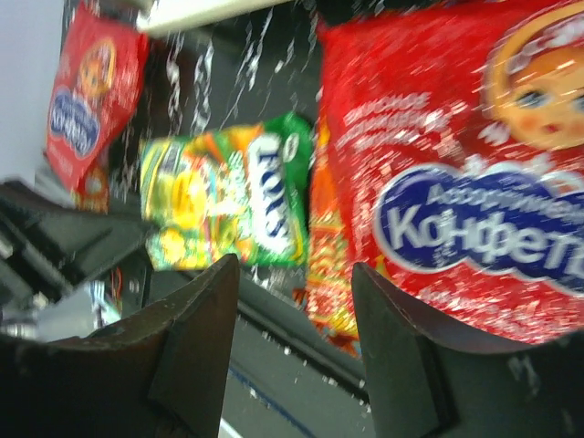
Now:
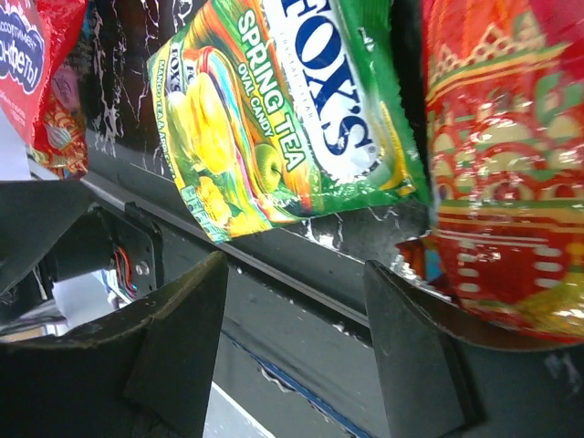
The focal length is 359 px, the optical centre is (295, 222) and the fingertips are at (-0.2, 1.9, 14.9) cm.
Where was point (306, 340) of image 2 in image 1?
[244, 344]
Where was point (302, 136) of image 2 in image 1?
[252, 224]
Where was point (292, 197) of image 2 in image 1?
[236, 253]
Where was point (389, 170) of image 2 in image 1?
[295, 250]
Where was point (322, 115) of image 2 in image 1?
[267, 217]
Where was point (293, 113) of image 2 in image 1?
[250, 211]
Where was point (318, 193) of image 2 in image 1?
[253, 254]
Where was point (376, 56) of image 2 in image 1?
[297, 198]
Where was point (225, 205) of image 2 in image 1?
[183, 249]
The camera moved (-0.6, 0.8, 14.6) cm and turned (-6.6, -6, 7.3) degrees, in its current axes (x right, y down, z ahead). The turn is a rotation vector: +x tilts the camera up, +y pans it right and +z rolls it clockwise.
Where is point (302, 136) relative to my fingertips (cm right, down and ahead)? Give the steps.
Same point in image 1: (252, 224)
Lens distortion: small
Without the rotation = (252, 224) rotated by (6.6, 6, -7.3) degrees = (288, 186)
Parallax in y = 186 - 136 = 50 px
Pixels from centre = 186 - 222 = -36 px
Depth = (focal length · move down - pixels from centre · move ahead) / parallax = (359 · 0.8 - (-36) · 14.6) / 50 = (287.2 - (-525.6)) / 50 = 812.8 / 50 = 16.3 cm
Right of the camera = (x - centre x) · depth / focal length = (302 - 295) · 16.3 / 359 = 0.3 cm
Down from the camera = (y - centre y) · depth / focal length = (136 - 222) · 16.3 / 359 = -3.9 cm
From the fingertips = (right, down, depth) - fingertips = (0.3, -3.9, 16.3) - (-0.2, 1.9, 14.9) = (0.5, -5.8, 1.4) cm
Would the fingertips close on that exact spot? no
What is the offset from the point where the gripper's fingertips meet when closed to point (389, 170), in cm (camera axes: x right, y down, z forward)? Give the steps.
Same point in image 1: (295, 250)
Lens distortion: small
Without the rotation = (295, 250) rotated by (6.6, 6, -7.3) degrees = (334, 206)
Parallax in x = 334 - 389 = -55 px
Pixels from centre = 334 - 295 = 39 px
Depth = (focal length · move right - pixels from centre · move ahead) / parallax = (359 · (-0.6) - 39 · 14.6) / (-55) = (-215.4 - 569.4) / (-55) = -784.8 / (-55) = 14.3 cm
Right of the camera = (x - centre x) · depth / focal length = (389 - 295) · 14.3 / 359 = 3.7 cm
Down from the camera = (y - centre y) · depth / focal length = (170 - 222) · 14.3 / 359 = -2.1 cm
From the fingertips = (right, down, depth) - fingertips = (3.7, -2.1, 14.3) - (-0.2, 1.9, 14.9) = (3.9, -4.0, -0.6) cm
Would the fingertips close on that exact spot? no
